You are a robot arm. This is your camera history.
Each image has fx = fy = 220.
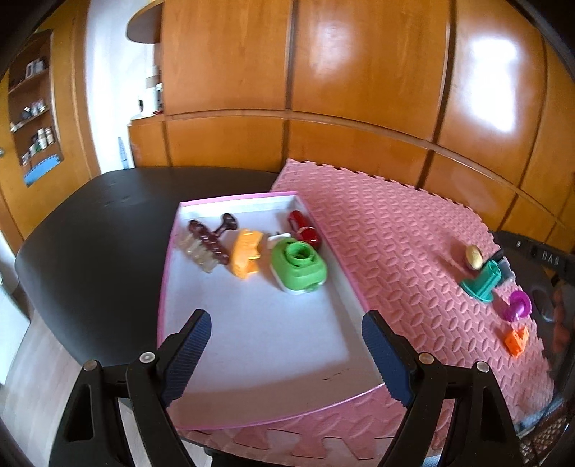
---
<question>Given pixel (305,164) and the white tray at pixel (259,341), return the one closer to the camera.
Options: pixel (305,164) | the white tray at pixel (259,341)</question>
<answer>the white tray at pixel (259,341)</answer>
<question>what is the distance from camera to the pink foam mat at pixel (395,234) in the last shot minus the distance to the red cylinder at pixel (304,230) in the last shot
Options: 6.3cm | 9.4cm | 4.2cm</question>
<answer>6.3cm</answer>
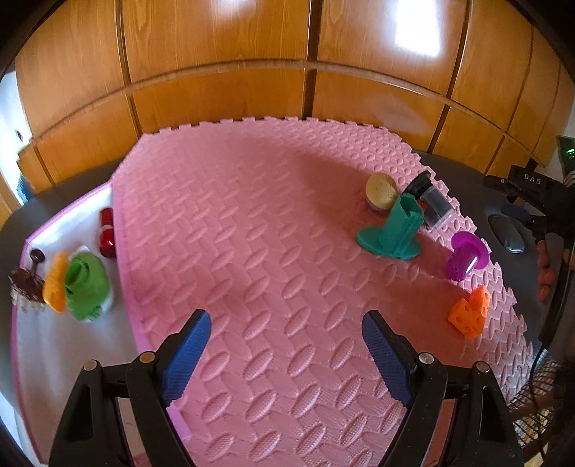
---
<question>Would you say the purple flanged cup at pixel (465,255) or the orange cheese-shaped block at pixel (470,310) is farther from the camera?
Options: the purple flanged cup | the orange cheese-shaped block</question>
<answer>the purple flanged cup</answer>
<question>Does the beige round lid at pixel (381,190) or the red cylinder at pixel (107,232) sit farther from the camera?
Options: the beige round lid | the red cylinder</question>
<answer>the beige round lid</answer>
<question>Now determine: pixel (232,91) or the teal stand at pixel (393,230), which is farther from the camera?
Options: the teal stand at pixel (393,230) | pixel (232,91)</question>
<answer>pixel (232,91)</answer>
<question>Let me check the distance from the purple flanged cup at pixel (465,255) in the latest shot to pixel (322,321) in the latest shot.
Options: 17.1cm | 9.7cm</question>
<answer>17.1cm</answer>
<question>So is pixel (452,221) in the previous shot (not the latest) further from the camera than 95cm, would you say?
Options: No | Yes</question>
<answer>No</answer>
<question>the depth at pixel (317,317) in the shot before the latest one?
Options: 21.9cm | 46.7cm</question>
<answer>21.9cm</answer>
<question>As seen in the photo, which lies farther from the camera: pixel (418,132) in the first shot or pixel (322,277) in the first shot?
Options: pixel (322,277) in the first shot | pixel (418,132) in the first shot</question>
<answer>pixel (418,132) in the first shot</answer>
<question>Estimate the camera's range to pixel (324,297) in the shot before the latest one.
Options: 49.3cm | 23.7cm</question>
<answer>23.7cm</answer>
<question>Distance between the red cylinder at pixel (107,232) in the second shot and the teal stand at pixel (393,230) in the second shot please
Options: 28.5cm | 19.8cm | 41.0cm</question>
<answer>28.5cm</answer>
